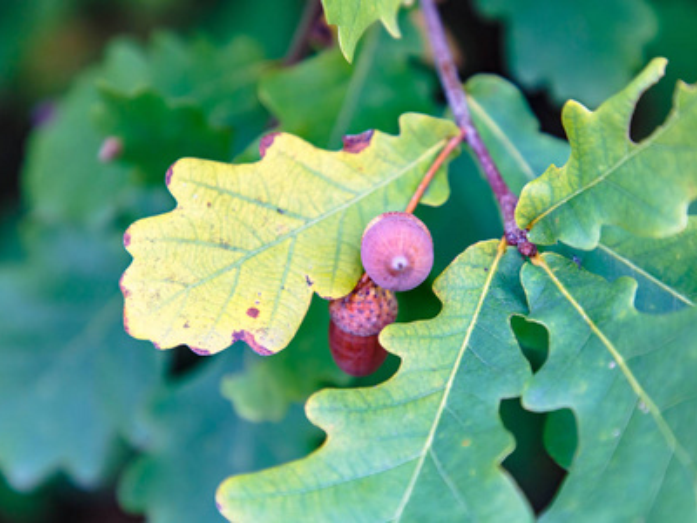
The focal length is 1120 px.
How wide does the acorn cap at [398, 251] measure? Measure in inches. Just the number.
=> 0.6
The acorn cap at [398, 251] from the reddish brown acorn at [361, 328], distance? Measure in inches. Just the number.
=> 1.1
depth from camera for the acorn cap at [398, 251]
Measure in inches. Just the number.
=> 8.6
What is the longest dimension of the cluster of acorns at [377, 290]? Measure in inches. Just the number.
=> 1.3
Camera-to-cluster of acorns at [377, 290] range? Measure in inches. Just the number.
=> 9.5
